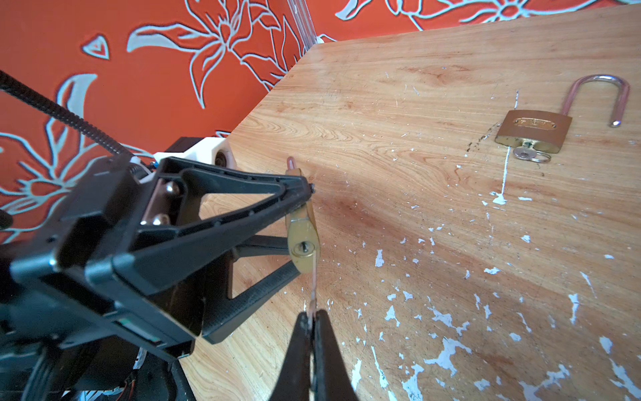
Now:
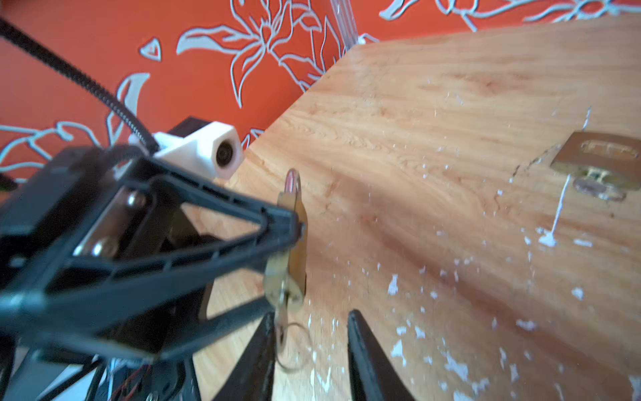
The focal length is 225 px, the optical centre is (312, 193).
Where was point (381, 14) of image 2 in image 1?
[337, 15]
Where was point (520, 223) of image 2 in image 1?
[477, 189]
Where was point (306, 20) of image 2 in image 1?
[265, 19]
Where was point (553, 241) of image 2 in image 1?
[503, 201]
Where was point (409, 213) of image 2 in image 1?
[385, 193]
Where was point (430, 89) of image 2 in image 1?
[389, 83]
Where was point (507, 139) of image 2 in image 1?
[459, 122]
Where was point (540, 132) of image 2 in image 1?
[484, 114]
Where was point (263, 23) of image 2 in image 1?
[222, 21]
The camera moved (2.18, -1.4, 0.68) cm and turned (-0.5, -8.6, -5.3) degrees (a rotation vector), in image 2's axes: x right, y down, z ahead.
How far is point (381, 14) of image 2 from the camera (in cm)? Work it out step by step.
Match in image 1: (337, 15)
Lens distortion: small, but non-square pixels can throw off triangulation
Estimated depth ≈ 59.6 cm
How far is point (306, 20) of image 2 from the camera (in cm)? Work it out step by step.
Match in image 1: (265, 19)
Lens distortion: small, but non-square pixels can throw off triangulation
Estimated depth ≈ 62.3 cm
